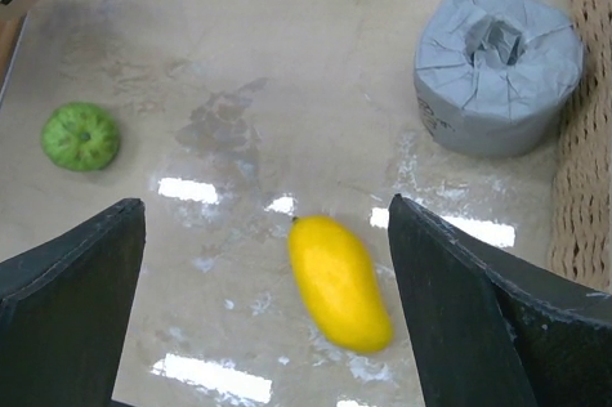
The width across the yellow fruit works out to 6.2 cm.
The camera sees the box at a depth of 36.4 cm.
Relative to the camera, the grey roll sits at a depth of 34.7 cm.
